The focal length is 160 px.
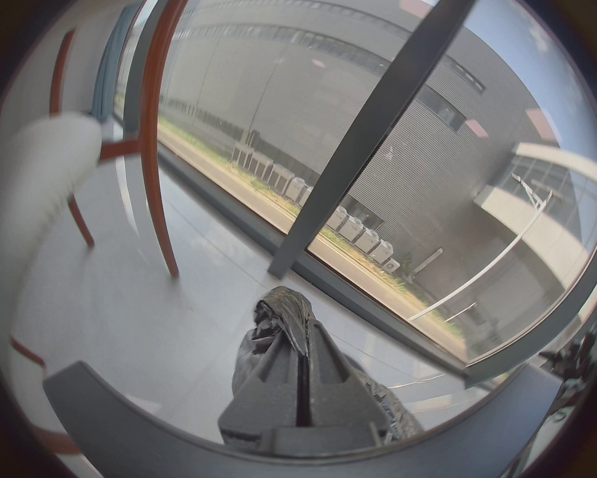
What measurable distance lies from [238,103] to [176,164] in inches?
17.86

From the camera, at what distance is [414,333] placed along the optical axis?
1.996 ft

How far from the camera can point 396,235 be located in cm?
51.2

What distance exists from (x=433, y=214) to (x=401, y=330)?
1.677 feet

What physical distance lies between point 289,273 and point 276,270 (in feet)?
0.25

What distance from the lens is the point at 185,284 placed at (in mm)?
411

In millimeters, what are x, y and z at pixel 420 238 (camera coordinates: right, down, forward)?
(428, -6, 486)

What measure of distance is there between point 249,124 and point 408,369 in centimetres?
122.9

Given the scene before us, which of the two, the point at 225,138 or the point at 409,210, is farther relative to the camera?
the point at 225,138

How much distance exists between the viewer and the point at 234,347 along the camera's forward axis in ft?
1.20

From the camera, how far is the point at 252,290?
1.665 feet

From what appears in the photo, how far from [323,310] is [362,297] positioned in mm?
183

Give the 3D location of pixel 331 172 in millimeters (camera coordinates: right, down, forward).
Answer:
(71, -149, 337)

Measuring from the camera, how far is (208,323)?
1.230 feet

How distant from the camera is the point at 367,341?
549 millimetres

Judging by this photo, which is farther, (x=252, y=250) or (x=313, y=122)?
(x=252, y=250)

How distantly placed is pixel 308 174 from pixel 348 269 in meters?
0.40

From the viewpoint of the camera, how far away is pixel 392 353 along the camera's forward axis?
54.8 centimetres

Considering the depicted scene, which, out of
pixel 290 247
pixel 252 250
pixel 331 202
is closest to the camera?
pixel 331 202

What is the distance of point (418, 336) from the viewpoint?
0.60m

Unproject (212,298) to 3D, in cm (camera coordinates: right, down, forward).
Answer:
(-25.8, 17.3, 42.8)

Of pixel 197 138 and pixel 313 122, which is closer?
pixel 313 122

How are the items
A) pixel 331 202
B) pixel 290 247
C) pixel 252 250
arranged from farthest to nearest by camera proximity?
pixel 252 250 > pixel 290 247 > pixel 331 202
